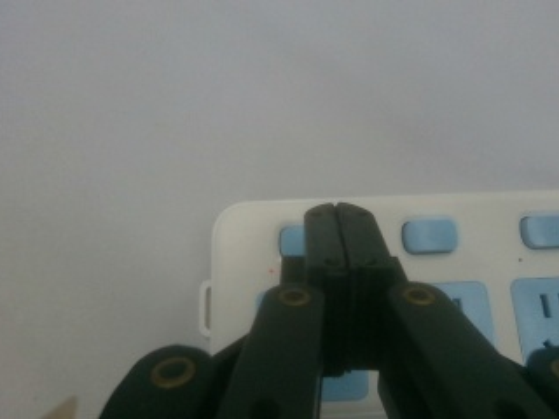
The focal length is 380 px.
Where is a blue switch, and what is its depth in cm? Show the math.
Pixel: (547, 229)
Edge pixels: (548, 216), (550, 247)
Size in pixels = sqrt((550 - 548)^2 + (247 - 216)^2) = 31 px
Actual size ≈ 1.1 cm
Distance = focal length * actual size / size in pixels = 380 * 1.1 / 31 = 13.5 cm
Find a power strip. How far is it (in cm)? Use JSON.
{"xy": [547, 259], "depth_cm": 12.9}
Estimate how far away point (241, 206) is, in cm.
13.4
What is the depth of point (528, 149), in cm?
17.4
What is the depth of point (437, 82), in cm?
18.2
